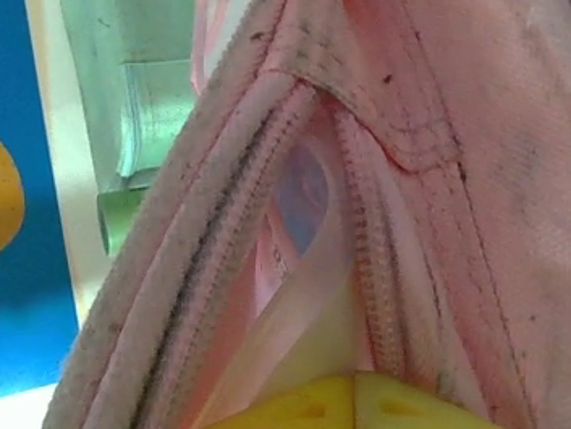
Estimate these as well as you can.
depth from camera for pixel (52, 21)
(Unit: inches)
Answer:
Around 26.0 in
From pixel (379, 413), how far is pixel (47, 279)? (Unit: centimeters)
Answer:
Around 67.4 cm
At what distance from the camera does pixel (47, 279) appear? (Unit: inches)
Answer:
Around 27.5 in
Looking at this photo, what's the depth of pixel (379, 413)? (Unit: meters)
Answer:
Around 0.079 m
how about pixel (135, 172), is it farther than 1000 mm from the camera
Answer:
Nope
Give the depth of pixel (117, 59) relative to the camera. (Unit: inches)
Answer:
Around 17.5 in
